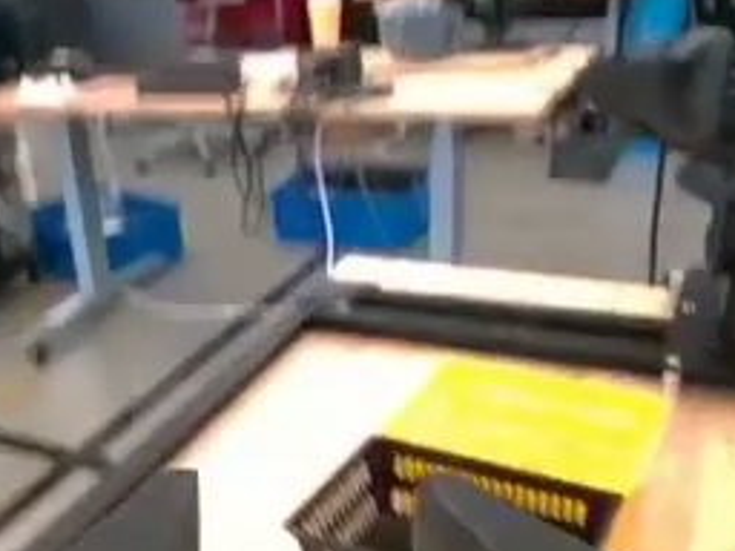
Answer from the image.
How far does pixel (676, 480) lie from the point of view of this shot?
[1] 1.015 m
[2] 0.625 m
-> [2]
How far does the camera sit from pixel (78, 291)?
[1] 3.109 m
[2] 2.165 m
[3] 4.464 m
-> [1]
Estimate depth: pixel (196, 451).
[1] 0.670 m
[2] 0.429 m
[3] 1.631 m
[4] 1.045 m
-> [1]
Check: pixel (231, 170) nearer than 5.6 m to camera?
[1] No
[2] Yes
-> [2]
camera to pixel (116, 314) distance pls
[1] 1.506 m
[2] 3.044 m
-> [2]
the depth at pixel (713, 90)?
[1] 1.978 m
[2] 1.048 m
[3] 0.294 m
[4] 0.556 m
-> [4]
